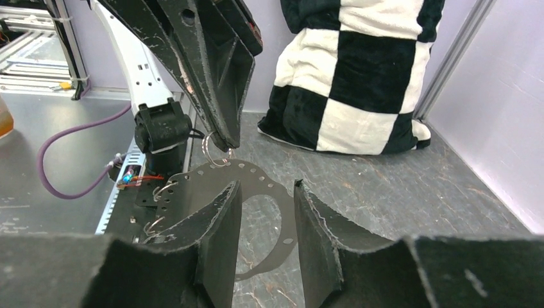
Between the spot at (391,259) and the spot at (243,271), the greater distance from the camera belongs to the spot at (243,271).
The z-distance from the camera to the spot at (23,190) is 19 inches.
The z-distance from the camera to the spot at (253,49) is 8 inches.
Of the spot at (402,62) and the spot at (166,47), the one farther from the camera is the spot at (402,62).
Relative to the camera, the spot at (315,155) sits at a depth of 26 inches.
